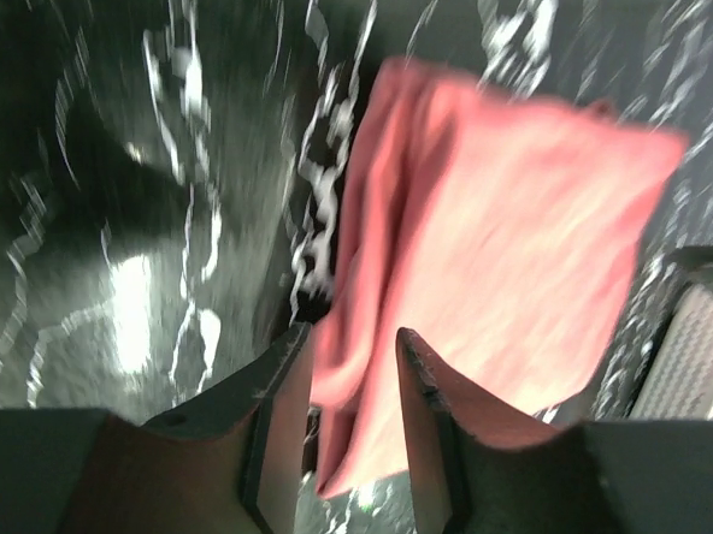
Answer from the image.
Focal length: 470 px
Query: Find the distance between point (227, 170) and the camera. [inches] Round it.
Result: approximately 7 inches
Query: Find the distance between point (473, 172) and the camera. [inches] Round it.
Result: approximately 8 inches
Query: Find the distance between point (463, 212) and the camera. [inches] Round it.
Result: approximately 8 inches
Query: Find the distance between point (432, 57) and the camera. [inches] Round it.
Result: approximately 9 inches
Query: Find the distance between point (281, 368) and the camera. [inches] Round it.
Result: approximately 4 inches
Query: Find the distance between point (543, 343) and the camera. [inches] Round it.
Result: approximately 13 inches
